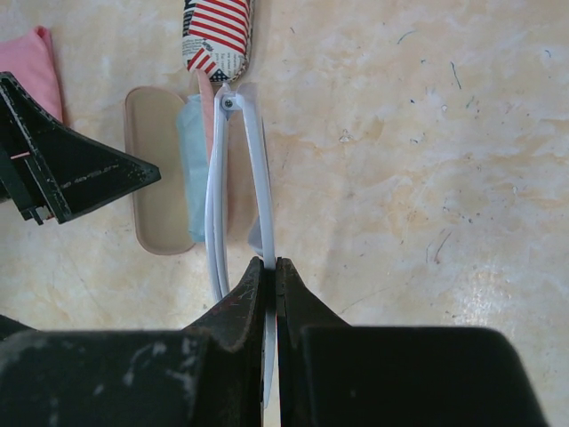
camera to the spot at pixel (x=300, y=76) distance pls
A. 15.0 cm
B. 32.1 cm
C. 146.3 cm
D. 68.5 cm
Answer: B
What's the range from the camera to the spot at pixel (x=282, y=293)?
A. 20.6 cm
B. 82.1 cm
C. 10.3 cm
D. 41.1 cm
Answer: C
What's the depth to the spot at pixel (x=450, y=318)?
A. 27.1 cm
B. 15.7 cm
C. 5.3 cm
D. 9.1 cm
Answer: A
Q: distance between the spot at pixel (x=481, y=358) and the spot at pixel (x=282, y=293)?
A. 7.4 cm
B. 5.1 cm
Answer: A
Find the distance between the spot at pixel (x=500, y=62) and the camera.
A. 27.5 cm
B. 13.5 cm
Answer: A
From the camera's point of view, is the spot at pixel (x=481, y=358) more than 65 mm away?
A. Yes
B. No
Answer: B
